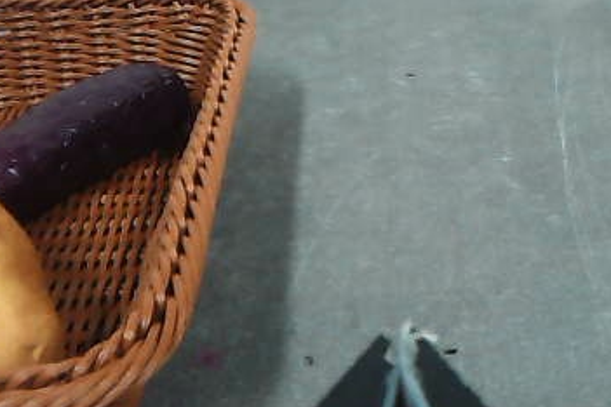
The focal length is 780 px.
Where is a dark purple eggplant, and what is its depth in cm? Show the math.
Location: (129, 112)
Edge pixels: (56, 94), (97, 181)
Span in the image = √((97 - 56)² + (181 - 94)²) = 96 px
True span ≈ 4.1 cm
Depth = focal length × true span / span in the image = 780 × 4.1 / 96 = 33.3 cm
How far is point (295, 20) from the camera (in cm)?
55.9
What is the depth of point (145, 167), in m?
0.370
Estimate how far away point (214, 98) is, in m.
0.322
